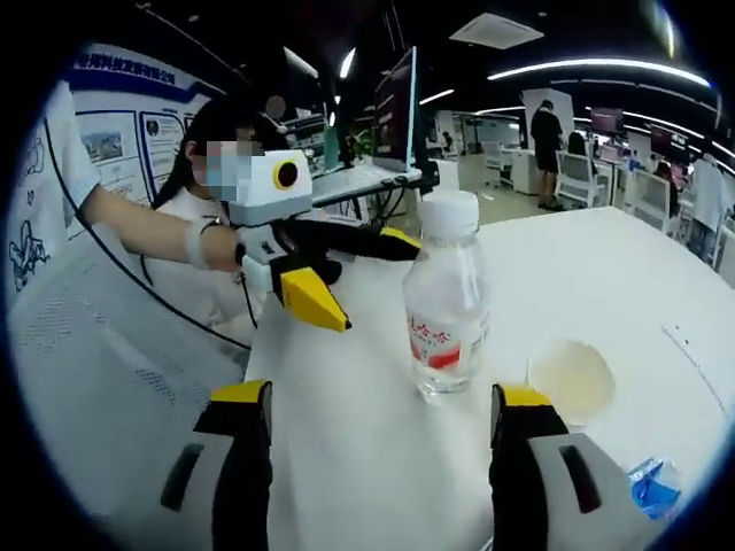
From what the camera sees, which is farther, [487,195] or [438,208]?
[487,195]

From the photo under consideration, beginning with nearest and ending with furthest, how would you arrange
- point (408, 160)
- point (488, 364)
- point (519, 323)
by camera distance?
point (488, 364), point (519, 323), point (408, 160)

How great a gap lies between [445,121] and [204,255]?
599.4 cm

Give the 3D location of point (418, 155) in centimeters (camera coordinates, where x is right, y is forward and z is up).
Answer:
(9.5, 51.9, 29.3)

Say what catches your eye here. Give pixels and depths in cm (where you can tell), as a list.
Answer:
- paper cup (571, 380): 17.4 cm
- water bottle (447, 301)
- white table (379, 459): 15.9 cm

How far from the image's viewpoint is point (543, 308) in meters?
0.271

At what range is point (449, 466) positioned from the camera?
143 millimetres

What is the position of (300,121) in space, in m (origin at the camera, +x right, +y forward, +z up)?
(-1.419, 3.537, 2.847)

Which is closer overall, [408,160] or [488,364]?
[488,364]

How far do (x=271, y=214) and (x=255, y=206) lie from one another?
20 mm

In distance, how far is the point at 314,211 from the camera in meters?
0.240

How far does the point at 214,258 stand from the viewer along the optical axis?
8.16 inches

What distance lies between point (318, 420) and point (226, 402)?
0.148m

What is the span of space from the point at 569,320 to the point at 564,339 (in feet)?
0.120

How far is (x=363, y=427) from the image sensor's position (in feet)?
0.618

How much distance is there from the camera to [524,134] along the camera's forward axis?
406.7 centimetres

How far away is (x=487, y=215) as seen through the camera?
2.665 m

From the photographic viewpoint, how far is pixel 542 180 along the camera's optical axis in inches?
95.12
